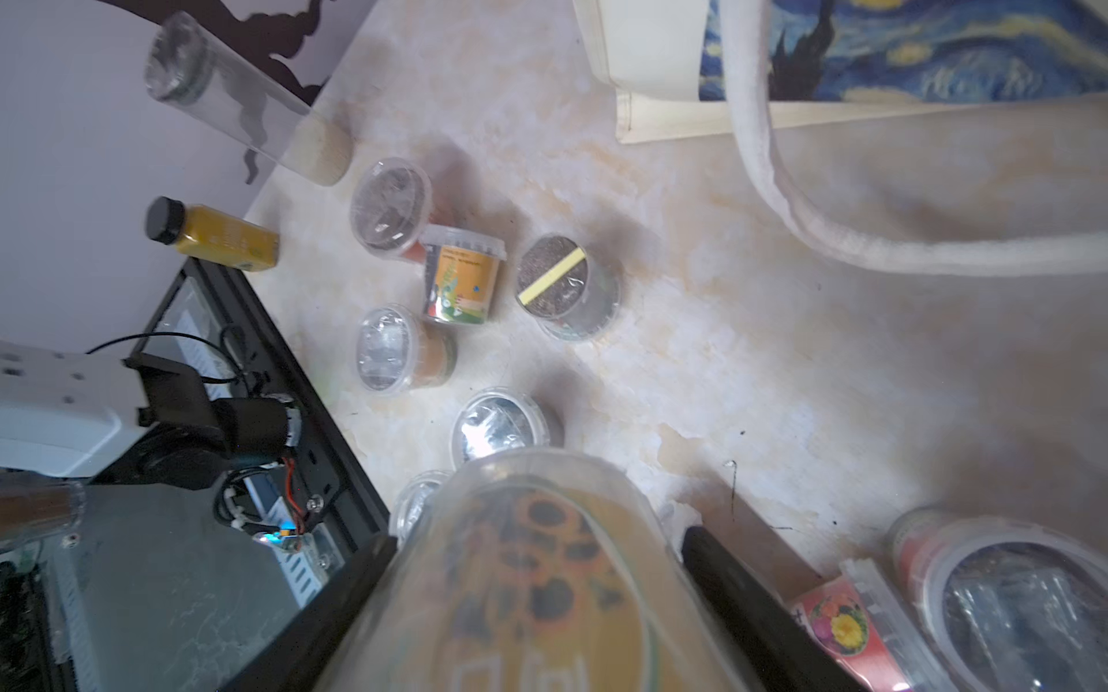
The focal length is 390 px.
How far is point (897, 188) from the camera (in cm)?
24.6
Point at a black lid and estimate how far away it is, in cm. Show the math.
Pixel: (165, 221)
Edge pixels: (158, 241), (171, 199)
Size in the image = √((171 - 158)² + (241 - 199)²) = 44 px
Physical size ≈ 4.1 cm
Distance = focal length × physical size / size in the image = 390 × 4.1 / 44 = 36.3 cm
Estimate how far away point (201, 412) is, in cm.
30.3
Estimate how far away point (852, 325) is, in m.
0.244
